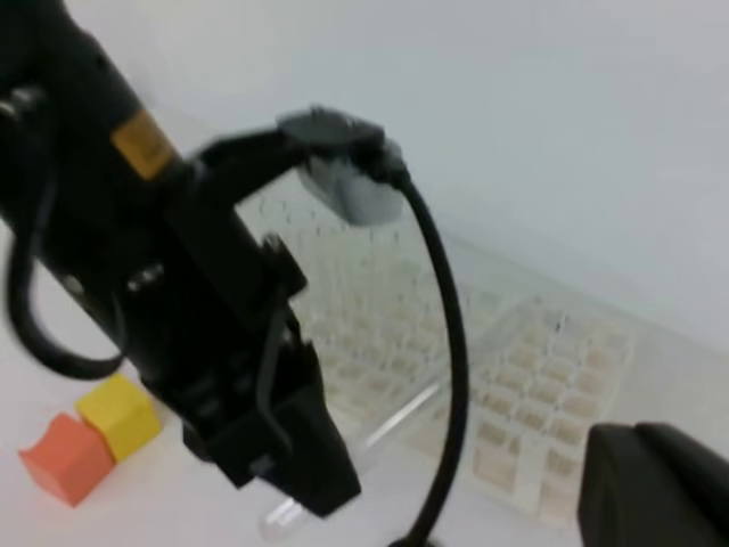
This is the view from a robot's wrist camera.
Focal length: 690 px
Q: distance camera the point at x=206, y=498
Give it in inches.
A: 17 in
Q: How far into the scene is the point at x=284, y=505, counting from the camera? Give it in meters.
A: 0.43 m
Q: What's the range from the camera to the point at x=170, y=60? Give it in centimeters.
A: 75 cm
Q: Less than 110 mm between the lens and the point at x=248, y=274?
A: no
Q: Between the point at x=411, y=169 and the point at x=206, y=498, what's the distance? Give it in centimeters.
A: 32 cm
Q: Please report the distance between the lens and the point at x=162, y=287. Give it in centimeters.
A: 22 cm
